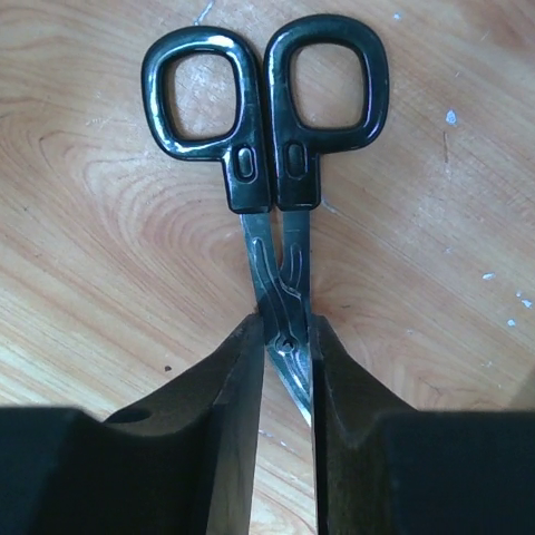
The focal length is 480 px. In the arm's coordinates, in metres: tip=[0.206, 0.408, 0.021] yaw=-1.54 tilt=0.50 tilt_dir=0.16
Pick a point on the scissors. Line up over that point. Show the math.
Scissors: pixel (269, 142)
Spot straight below the gripper: (286, 327)
Error right in the picture ≈ -0.004 m
Error up in the picture ≈ 0.056 m
Picture right, in the arm's axes = (cos(yaw), sin(yaw)) = (cos(-1.54), sin(-1.54)) = (0.031, -1.000)
Picture up, in the arm's axes = (-sin(yaw), cos(yaw)) = (1.000, 0.031)
Move = error right × picture right + error up × picture up = -0.004 × (0.031, -1.000) + 0.056 × (1.000, 0.031) = (0.056, 0.006) m
Goal = tip + move = (0.206, 0.408) + (0.056, 0.006) = (0.262, 0.414) m
Length of the move = √(0.056² + 0.006²) = 0.056 m
Lined up to begin with (within 0.02 m)? 0.056 ≥ 0.02, so no
